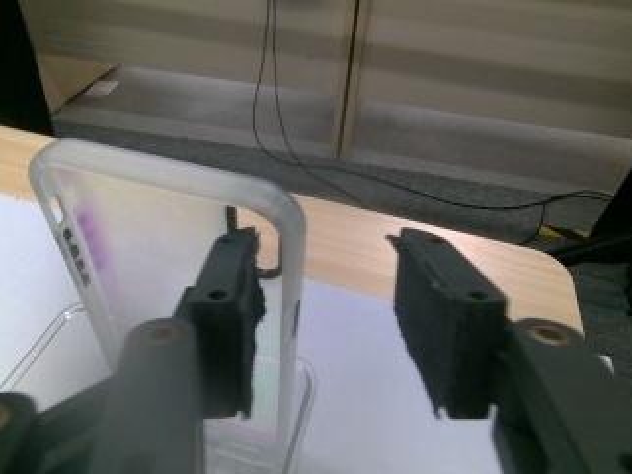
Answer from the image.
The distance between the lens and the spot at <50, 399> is 8.0 inches.
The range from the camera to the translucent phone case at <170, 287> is 4.8 inches.
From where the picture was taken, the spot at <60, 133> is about 62.6 inches away.
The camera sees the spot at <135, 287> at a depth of 5.0 inches.
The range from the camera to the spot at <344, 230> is 13.3 inches.
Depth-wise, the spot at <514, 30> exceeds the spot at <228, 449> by 37.7 inches.
